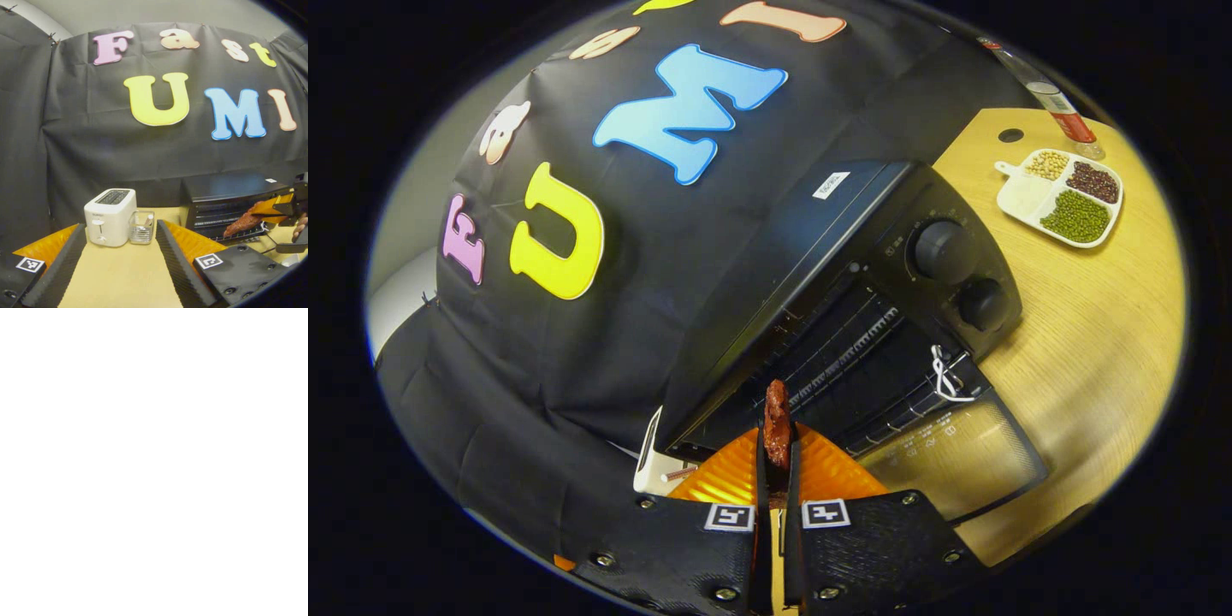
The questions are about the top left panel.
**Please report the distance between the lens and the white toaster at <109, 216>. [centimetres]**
41.5 centimetres.

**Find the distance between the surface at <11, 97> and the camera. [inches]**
19.2 inches.

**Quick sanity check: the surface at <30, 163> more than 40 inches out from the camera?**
No.

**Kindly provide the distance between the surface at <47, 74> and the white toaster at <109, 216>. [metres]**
1.040 metres.

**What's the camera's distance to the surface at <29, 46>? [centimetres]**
54.7 centimetres.

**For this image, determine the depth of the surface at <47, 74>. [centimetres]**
73.3 centimetres.

